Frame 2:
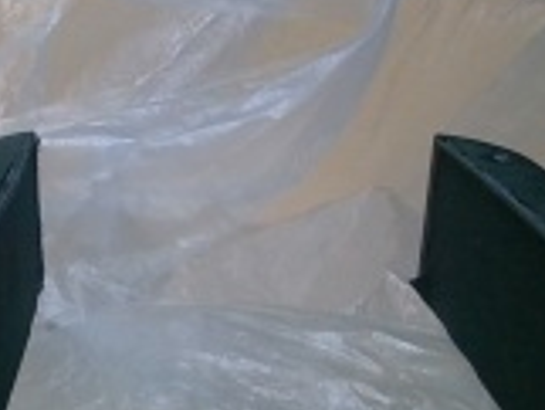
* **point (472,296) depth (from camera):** 9.6 cm
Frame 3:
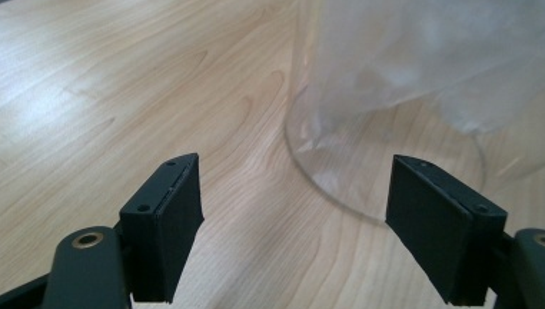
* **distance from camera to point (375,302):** 15.1 cm
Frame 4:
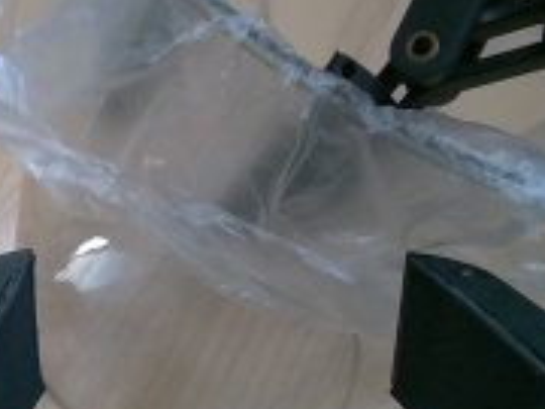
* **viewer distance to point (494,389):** 8.1 cm
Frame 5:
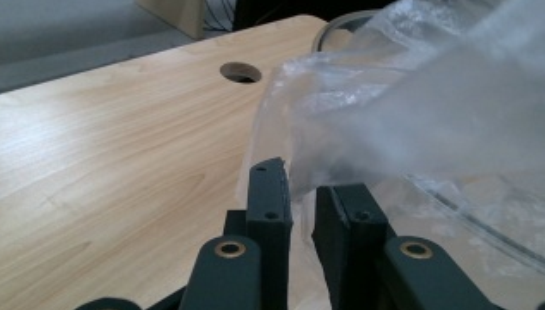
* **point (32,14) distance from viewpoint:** 180.9 cm
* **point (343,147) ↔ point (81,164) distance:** 23.8 cm
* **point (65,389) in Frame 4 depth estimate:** 20.0 cm
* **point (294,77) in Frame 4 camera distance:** 8.9 cm
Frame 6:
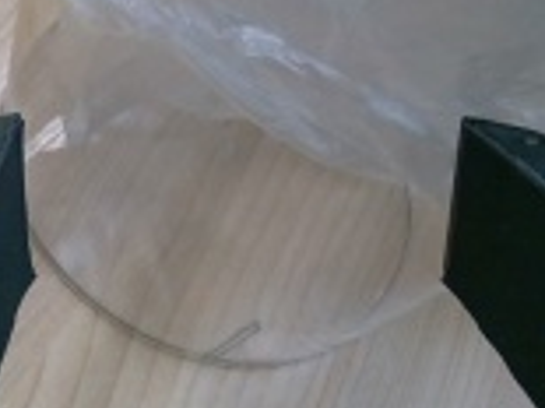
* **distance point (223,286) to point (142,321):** 2.8 cm
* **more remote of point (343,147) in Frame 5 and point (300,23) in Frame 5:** point (300,23) in Frame 5
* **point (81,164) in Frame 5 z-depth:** 28.0 cm
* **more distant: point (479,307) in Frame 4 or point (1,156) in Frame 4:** point (1,156) in Frame 4
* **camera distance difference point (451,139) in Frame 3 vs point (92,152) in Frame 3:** 4.0 cm
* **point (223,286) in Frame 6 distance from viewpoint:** 22.8 cm
